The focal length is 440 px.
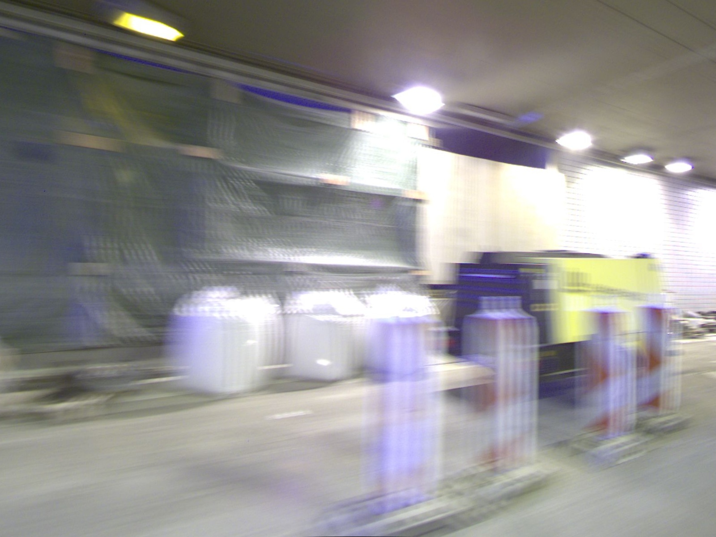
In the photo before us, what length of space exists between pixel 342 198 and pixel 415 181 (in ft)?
5.13

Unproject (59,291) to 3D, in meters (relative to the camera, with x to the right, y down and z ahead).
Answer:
(-3.70, 0.27, 5.50)

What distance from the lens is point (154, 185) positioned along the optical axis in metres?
6.14

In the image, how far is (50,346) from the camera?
5.47 metres

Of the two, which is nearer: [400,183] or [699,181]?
[400,183]

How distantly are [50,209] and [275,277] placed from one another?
3033 millimetres

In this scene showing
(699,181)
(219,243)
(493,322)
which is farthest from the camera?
(699,181)

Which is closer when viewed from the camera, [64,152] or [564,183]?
[64,152]

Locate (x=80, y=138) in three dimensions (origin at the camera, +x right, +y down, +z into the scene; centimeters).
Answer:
(-354, -159, 565)

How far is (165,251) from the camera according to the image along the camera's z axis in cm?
621

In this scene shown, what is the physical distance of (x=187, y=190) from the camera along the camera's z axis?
20.7 ft

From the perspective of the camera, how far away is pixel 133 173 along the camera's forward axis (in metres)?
6.01

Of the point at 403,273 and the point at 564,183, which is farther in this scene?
the point at 564,183

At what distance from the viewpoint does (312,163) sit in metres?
7.38

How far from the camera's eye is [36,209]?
17.9 ft

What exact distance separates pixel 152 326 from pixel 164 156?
2.26m

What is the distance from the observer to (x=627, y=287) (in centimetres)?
549

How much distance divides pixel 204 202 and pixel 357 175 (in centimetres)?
264

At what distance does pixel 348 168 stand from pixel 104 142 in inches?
144

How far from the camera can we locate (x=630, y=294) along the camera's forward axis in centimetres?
554

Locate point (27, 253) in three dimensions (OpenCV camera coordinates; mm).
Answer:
(-4032, -175, 5401)

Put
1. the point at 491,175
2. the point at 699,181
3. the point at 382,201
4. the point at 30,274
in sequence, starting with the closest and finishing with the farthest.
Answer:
the point at 30,274 < the point at 382,201 < the point at 491,175 < the point at 699,181

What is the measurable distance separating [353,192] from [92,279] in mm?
4138
